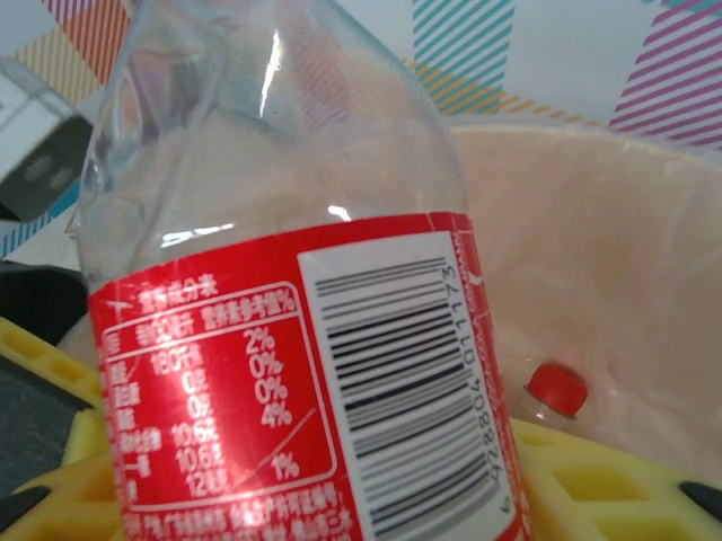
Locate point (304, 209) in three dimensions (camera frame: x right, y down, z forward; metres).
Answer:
(-0.007, -0.009, 0.062)

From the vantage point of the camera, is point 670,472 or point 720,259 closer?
point 670,472

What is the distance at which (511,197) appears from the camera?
184 millimetres

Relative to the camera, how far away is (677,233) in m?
0.150

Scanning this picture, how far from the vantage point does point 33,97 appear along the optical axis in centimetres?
12.9

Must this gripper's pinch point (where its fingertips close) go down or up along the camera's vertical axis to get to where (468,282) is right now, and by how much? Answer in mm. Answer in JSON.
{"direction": "up", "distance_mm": 34}

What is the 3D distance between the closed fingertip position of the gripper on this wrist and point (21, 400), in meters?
0.074

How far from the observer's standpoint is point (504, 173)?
178mm

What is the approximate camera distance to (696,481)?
0.198 feet

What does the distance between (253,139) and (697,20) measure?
30.1cm

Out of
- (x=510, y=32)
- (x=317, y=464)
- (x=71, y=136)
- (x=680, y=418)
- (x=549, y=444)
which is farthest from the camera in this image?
(x=510, y=32)

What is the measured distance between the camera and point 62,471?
68 mm

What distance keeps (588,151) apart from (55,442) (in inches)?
7.06

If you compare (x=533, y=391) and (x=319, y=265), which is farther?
(x=533, y=391)

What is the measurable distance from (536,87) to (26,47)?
1.932 feet

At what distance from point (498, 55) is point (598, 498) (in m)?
0.353

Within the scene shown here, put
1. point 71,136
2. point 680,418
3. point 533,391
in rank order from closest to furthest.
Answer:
point 71,136 → point 680,418 → point 533,391

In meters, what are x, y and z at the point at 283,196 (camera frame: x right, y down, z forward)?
(-0.010, -0.011, 0.062)

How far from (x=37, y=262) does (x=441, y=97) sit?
53.2 cm

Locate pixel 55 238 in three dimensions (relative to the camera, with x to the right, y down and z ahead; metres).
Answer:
(-0.396, -0.045, 0.579)

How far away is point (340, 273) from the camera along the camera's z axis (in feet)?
0.166

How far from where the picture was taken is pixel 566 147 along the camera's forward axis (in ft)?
0.524

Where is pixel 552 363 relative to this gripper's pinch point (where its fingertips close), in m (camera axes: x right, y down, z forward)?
(0.107, 0.015, 0.150)

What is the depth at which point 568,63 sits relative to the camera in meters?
0.312

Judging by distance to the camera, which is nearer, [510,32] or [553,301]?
[553,301]

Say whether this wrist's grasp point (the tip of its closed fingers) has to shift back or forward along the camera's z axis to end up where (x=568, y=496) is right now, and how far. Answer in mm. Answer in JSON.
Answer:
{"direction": "back", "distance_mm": 33}
